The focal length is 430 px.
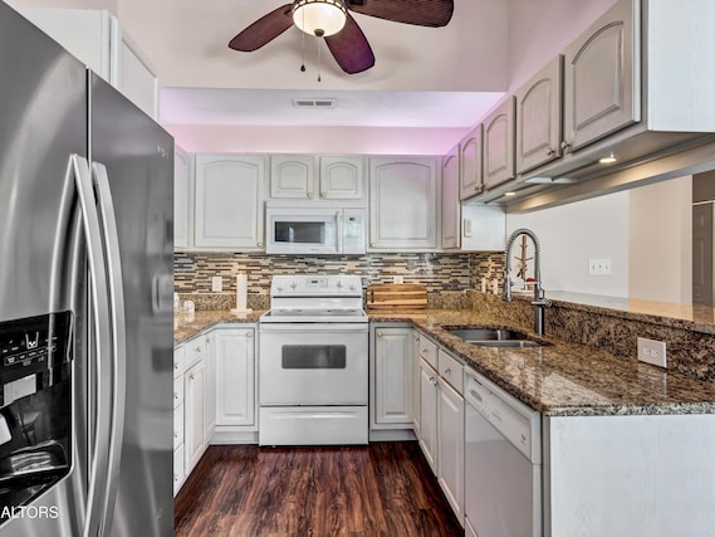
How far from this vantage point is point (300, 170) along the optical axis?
331cm

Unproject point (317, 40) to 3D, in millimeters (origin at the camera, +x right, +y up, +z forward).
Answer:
(-256, 1438, 2709)

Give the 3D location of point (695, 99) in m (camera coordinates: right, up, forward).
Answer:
(0.98, 0.49, 1.27)

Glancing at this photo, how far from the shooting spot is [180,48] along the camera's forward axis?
2.74 m

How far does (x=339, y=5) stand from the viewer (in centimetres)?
193

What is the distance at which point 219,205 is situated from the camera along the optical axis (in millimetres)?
3275

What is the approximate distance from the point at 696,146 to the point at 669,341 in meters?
0.65

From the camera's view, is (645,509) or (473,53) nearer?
(645,509)

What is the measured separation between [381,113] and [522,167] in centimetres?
148

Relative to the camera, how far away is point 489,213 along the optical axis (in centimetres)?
309

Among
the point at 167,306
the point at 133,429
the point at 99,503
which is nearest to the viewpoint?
the point at 99,503

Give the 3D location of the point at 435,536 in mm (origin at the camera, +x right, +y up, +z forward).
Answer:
(356, -1226, 1977)

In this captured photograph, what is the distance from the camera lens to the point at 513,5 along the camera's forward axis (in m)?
2.85

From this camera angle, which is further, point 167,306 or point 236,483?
point 236,483

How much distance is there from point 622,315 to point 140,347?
1734 mm

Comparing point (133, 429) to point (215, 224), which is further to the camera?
point (215, 224)

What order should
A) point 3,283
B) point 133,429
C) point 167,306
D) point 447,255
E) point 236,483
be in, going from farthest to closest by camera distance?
point 447,255, point 236,483, point 167,306, point 133,429, point 3,283

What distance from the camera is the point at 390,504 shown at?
87.7 inches

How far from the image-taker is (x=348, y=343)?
2962mm

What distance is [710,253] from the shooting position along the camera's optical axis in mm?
3148

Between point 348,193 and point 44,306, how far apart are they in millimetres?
2778

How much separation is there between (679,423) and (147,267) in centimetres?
142

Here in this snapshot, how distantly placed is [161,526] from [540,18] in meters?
3.00
